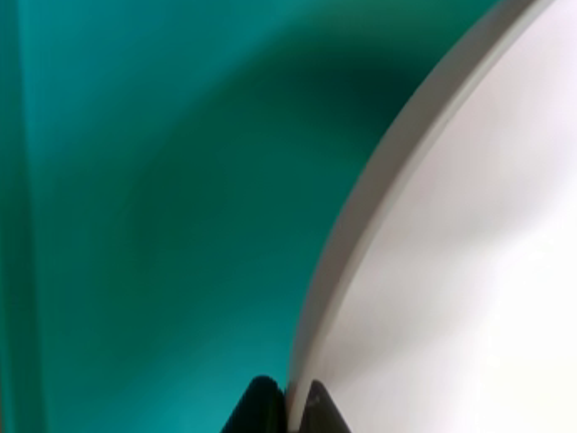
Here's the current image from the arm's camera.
(1) I'd like the distance from the camera to the spot at (525, 318).
Solution: I'd say 11.7 cm.
(2) Need depth of the spot at (430, 206) from the camera.
Solution: I'd estimate 9.5 cm.
(3) between the spot at (514, 77) and the spot at (403, 25) which is further from camera
Solution: The spot at (403, 25), by depth.
(4) distance camera the spot at (275, 286)
Solution: Depth: 26.2 cm.
(5) Judging by depth only, is the spot at (552, 101) nearer to the viewer than the spot at (306, 276)? Return a boolean.
Solution: True
